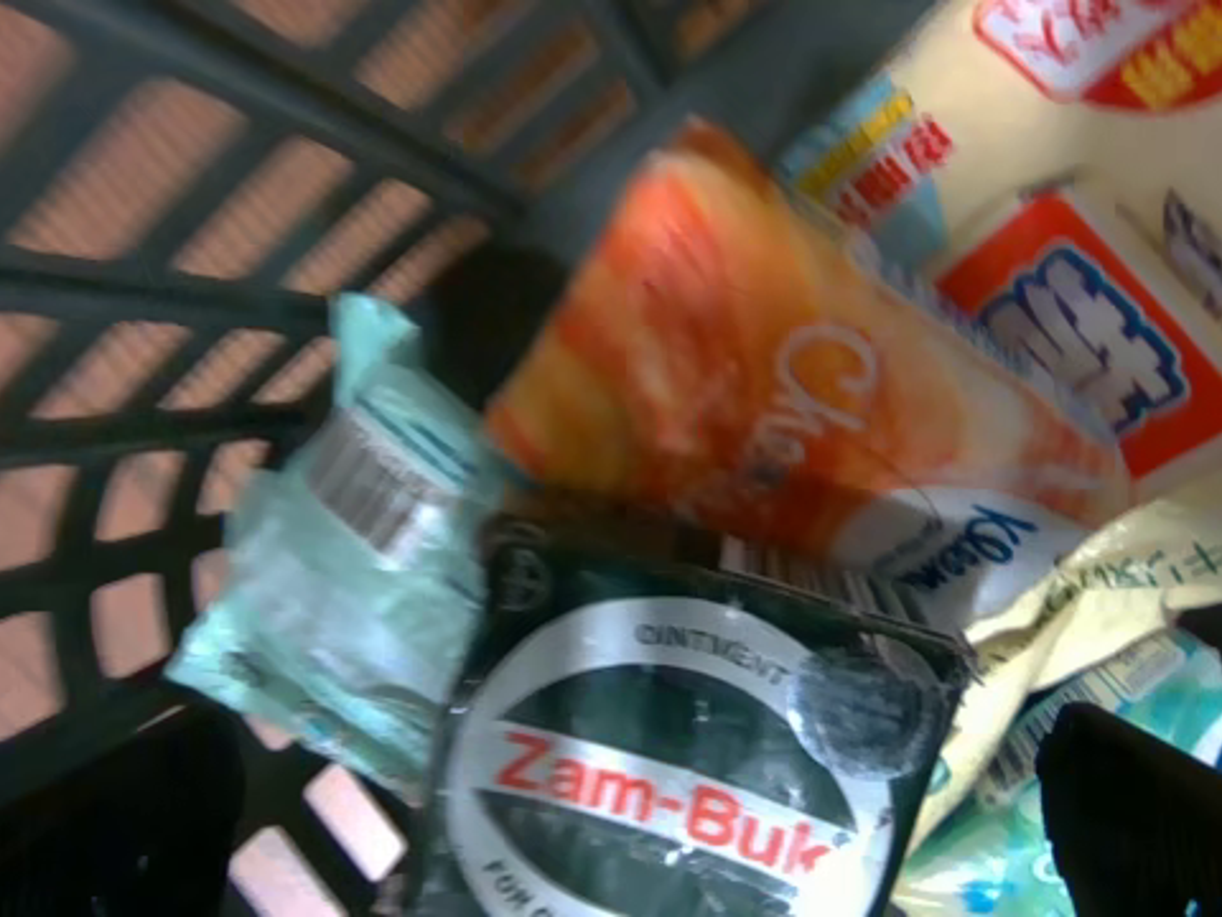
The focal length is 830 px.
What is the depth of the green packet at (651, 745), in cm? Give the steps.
Physical size ≈ 6.0 cm
Opposite edges: (455, 696), (916, 812)
Size in the image = sqrt((916 - 455)^2 + (812 - 696)^2) = 475 px
Depth = focal length * physical size / size in the image = 830 * 6.0 / 475 = 10.5 cm
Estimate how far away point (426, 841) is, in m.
0.113
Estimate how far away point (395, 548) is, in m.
0.136
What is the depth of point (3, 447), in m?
0.115
